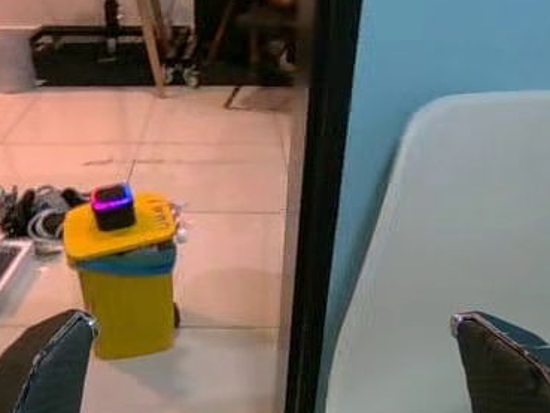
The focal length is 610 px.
- Give me the range from the camera to the surface at 24,291. (in cm) A rough figure will do.
- 141 centimeters
- From where this photo was taken, how far away is the yellow bin at 124,272? (in cm) A rough figure will do.
- 112 centimeters
- I want to know how far the surface at 485,292 is from the camera. (in cm) A rough figure will do.
- 63 centimeters
- How long would a straight line from the yellow bin at 124,272 to the surface at 318,123 be? (in cm) A rough figure will do.
- 63 centimeters
- Is it the surface at 318,123 or the surface at 467,316 that's farther from the camera?
- the surface at 318,123
- The surface at 51,370 is how far from the surface at 485,292? (in cm) A rough figure will do.
- 60 centimeters
- If I'm looking through this camera, how far away is the surface at 51,370? (in cm) A rough figure will do.
- 9 centimeters
